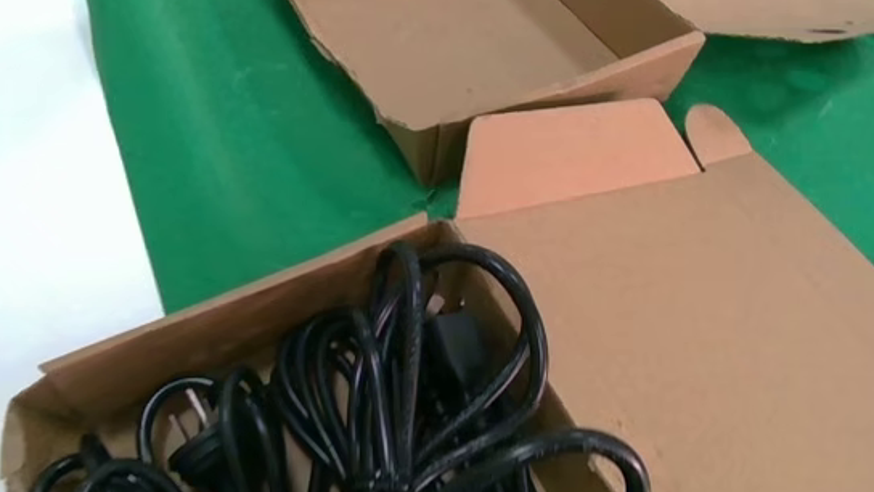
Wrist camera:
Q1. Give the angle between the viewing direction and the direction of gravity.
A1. 34°

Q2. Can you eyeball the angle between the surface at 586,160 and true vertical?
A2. 60°

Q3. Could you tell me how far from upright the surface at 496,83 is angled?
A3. 88°

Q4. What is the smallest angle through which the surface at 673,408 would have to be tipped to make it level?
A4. 15°

